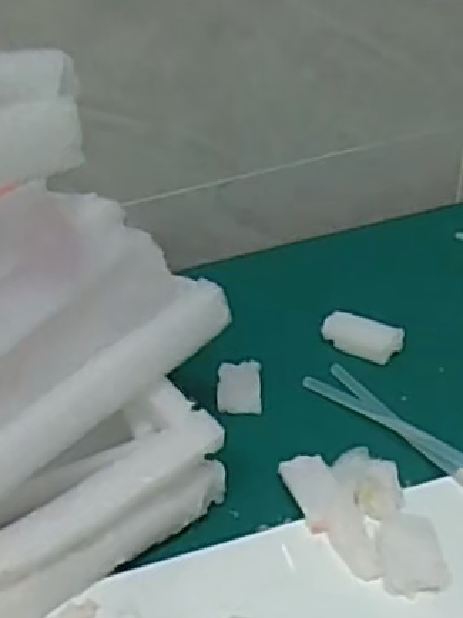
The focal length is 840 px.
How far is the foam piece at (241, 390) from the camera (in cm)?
58.8
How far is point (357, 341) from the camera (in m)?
0.604
